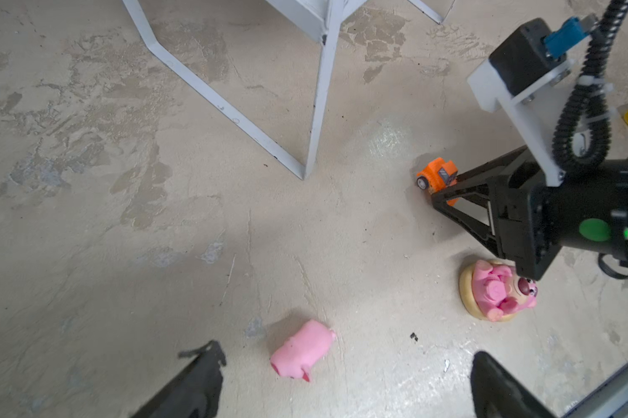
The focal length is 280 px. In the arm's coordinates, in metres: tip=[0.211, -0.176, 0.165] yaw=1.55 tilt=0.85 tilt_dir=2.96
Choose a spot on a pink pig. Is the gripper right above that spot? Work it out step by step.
Pink pig: at (302, 351)
Spot straight below the gripper: (312, 346)
Gap right in the image ≈ -0.007 m
Gap up in the image ≈ -0.003 m
Image right, in the arm's axes = (cos(yaw), sin(yaw)) = (cos(1.55), sin(1.55)) = (0.021, 1.000)
Image up, in the arm's axes = (-sin(yaw), cos(yaw)) = (-1.000, 0.021)
Move = gap right * image right + gap up * image up = -0.007 * (0.021, 1.000) + (-0.003) * (-1.000, 0.021) = (0.003, -0.007) m
New position = tip + move = (0.211, -0.176) + (0.003, -0.007) = (0.214, -0.183) m
Distance to move = sqrt(0.003^2 + (-0.007)^2) = 0.008 m
Lined up (within 0.02 m)? 0.008 < 0.02, so yes
